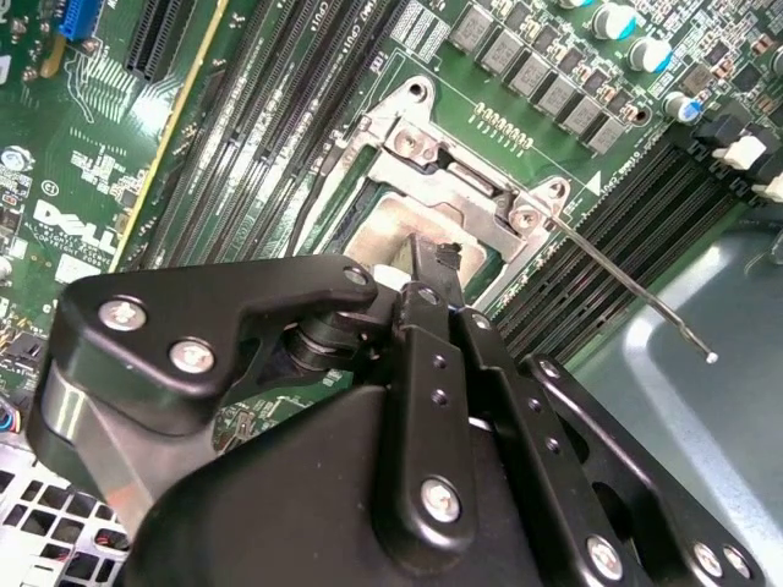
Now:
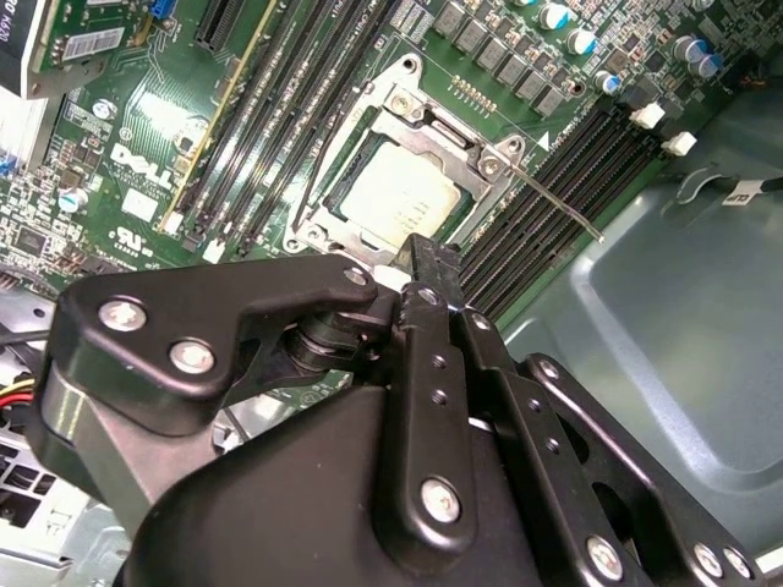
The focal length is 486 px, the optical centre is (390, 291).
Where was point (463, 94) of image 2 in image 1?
[489, 127]
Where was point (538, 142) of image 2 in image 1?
[587, 185]
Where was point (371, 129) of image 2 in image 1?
[368, 175]
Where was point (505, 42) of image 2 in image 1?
[547, 57]
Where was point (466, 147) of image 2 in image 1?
[493, 195]
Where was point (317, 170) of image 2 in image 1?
[301, 226]
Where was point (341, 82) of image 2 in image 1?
[328, 116]
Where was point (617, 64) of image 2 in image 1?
[696, 83]
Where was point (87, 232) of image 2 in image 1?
[15, 307]
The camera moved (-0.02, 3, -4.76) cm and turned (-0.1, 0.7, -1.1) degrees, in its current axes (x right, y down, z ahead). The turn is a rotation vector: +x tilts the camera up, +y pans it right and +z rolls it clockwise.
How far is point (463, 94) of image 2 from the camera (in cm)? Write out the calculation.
Match in image 1: (489, 127)
Lens distortion: small
Corrected for the turn = (489, 127) rotated by (0.1, -0.7, 1.1) degrees = (486, 128)
Disparity in y = 128 - 94 = 34 px
Pixels from centre = 128 - 291 = -163 px
Depth = (focal length × move down - pixels from centre × move ahead) / disparity = (486 × 3 - (-163) × (-4.76)) / 34 = (1458 - 775.88) / 34 = 682.12 / 34 = 20.1 cm
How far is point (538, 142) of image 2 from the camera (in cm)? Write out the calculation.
Match in image 1: (587, 185)
Lens distortion: small
Corrected for the turn = (587, 185) rotated by (0.1, -0.7, 1.1) degrees = (582, 188)
Disparity in y = 188 - 142 = 46 px
Pixels from centre = 188 - 291 = -103 px
Depth = (focal length × move down - pixels from centre × move ahead) / disparity = (486 × 3 - (-103) × (-4.76)) / 46 = (1458 - 490.28) / 46 = 967.72 / 46 = 21.0 cm
